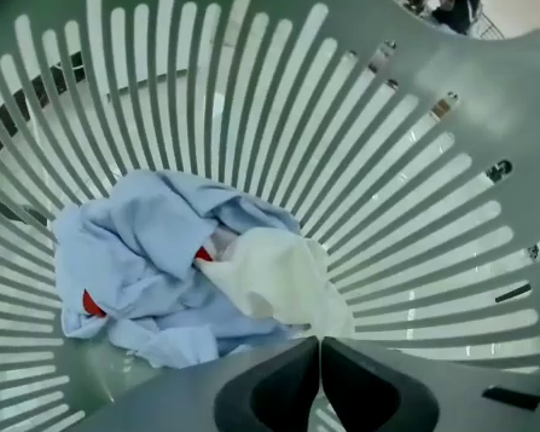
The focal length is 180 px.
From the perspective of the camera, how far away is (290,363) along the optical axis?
0.07 m

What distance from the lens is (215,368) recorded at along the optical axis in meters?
0.06

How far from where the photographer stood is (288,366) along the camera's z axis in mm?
67

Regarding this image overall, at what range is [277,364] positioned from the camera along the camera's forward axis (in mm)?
65

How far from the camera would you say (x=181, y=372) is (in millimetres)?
61

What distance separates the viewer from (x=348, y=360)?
0.209ft

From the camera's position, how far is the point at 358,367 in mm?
57

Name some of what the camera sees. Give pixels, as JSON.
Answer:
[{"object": "green slatted plastic laundry basket", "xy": [433, 173]}, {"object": "cream cloth", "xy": [274, 282]}]
